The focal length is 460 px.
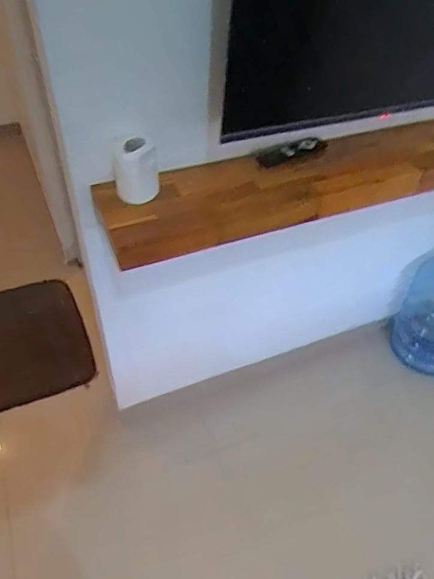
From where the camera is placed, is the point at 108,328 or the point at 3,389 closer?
the point at 108,328

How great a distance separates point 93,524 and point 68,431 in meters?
0.32

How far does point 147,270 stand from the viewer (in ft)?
4.02

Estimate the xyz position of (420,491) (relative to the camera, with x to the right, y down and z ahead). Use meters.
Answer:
(0.696, 0.690, 1.564)

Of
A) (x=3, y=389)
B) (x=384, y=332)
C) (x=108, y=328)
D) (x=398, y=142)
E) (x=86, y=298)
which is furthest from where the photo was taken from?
(x=86, y=298)

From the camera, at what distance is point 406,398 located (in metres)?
1.67

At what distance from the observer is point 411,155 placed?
97.9 cm

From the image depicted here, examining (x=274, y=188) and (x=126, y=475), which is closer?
(x=274, y=188)

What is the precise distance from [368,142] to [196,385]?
3.103ft

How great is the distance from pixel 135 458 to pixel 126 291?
2.105ft

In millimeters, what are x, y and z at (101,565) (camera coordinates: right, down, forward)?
(-377, 897, 1485)

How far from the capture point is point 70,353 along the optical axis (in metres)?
1.69

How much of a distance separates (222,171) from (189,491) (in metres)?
1.11

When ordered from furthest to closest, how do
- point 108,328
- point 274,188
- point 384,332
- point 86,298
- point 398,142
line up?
point 86,298, point 384,332, point 108,328, point 398,142, point 274,188

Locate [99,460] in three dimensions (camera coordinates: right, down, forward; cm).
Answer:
(-40.8, 59.4, 159.3)

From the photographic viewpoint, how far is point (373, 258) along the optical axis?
1692 millimetres

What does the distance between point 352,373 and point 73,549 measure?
1.12 meters

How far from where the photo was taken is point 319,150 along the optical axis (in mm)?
992

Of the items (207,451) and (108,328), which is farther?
(207,451)

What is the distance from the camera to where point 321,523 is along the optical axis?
1.53 metres

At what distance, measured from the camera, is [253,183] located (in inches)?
35.68

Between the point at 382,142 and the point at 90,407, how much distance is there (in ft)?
4.08

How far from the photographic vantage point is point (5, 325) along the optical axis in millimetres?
1743
